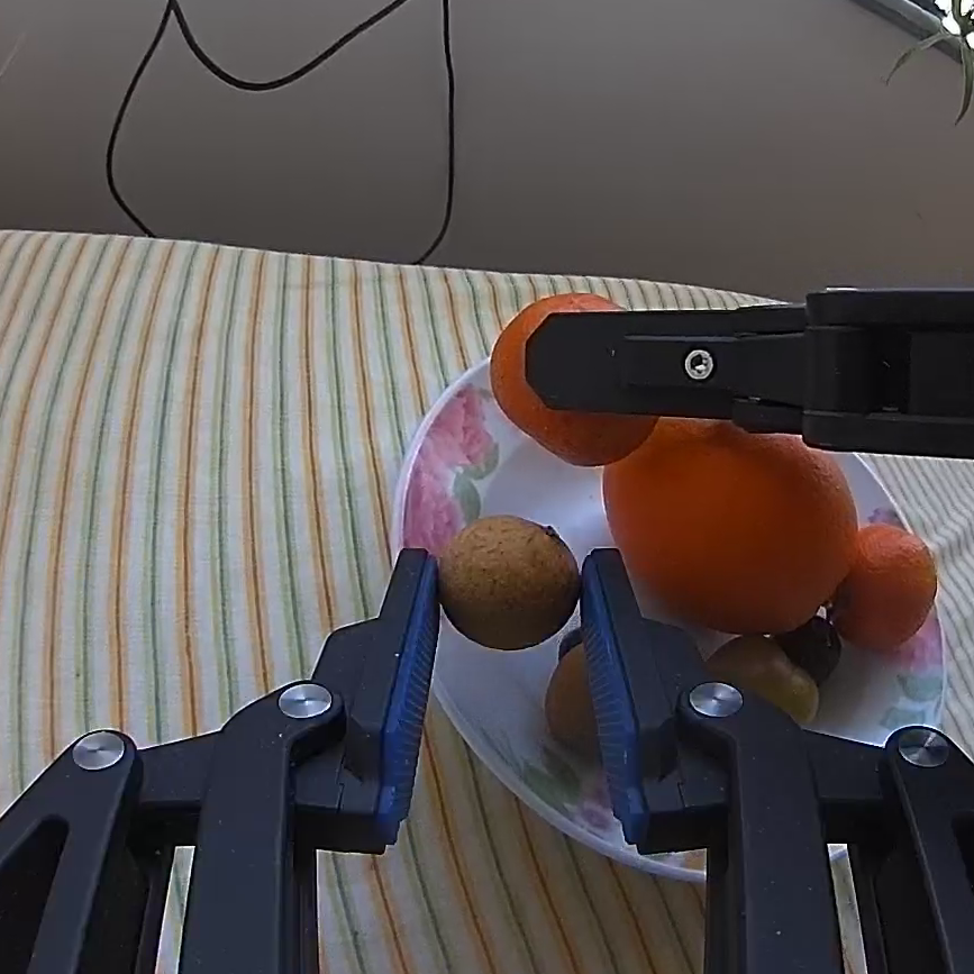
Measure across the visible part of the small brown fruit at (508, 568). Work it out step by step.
Real size ≈ 2.4 cm
Edge pixels: (508, 516), (508, 651)
Size in pixels = 651 - 516 = 135 px
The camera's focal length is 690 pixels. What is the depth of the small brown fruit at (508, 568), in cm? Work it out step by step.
Depth = focal length * real size / size in pixels = 690 * 2.4 / 135 = 12.3 cm
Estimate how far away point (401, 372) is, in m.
0.23
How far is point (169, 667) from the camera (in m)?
0.14
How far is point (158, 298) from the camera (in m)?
0.22
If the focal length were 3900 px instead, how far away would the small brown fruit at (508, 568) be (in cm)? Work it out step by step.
Depth = focal length * real size / size in pixels = 3900 * 2.4 / 135 = 69.3 cm
